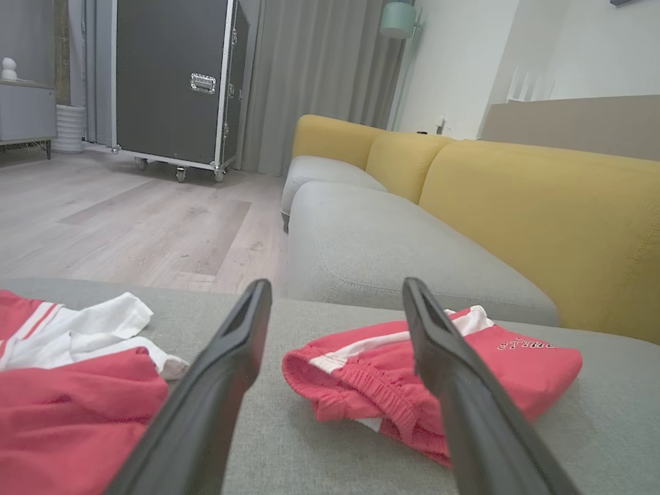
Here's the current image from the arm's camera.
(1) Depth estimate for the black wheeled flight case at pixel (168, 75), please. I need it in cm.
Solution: Roughly 220.6 centimetres.
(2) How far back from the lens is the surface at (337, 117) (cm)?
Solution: Roughly 344.8 centimetres.
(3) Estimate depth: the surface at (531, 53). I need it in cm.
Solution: Roughly 170.3 centimetres.
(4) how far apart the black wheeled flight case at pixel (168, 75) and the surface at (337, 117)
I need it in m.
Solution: Roughly 1.684 metres.
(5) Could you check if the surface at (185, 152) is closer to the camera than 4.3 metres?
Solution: Yes.
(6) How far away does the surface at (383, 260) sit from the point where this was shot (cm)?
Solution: Roughly 69.5 centimetres.
